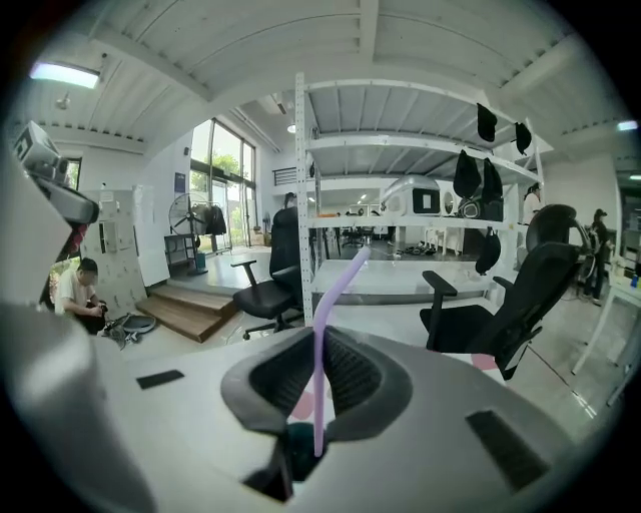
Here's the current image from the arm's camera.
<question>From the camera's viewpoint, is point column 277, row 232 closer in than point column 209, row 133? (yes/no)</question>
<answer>Yes</answer>
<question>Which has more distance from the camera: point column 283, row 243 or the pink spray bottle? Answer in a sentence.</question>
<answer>I don't see a pink spray bottle.</answer>
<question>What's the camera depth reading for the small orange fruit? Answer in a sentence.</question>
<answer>I'd need a view that shows the small orange fruit, and this one doesn't.</answer>
